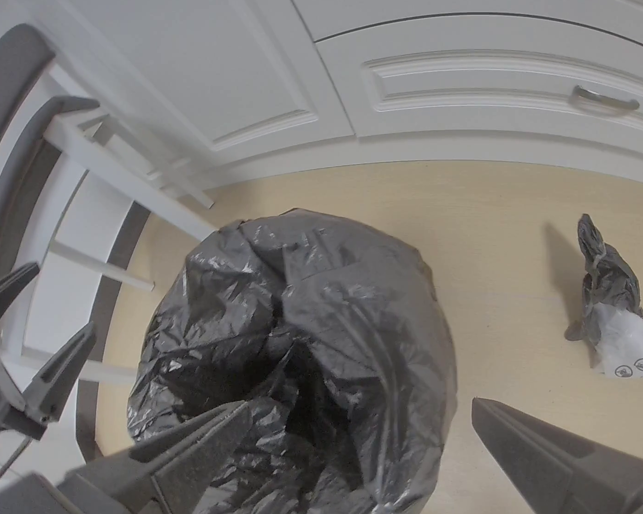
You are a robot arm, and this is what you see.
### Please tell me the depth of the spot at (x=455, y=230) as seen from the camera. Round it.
Roughly 35cm from the viewpoint.

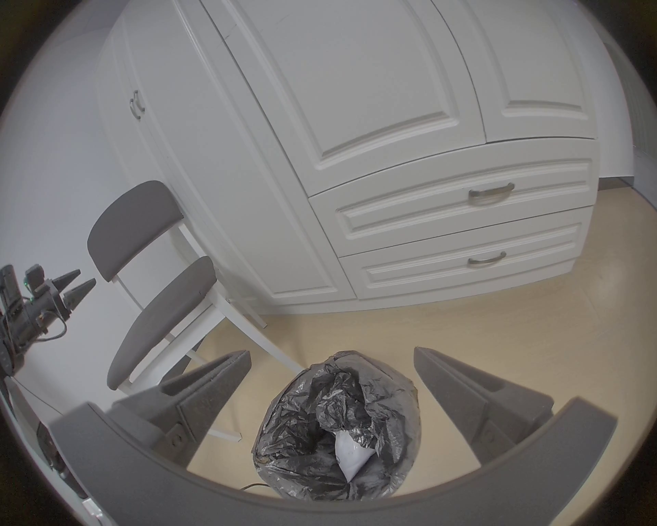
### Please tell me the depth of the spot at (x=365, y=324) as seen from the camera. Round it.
Roughly 60cm from the viewpoint.

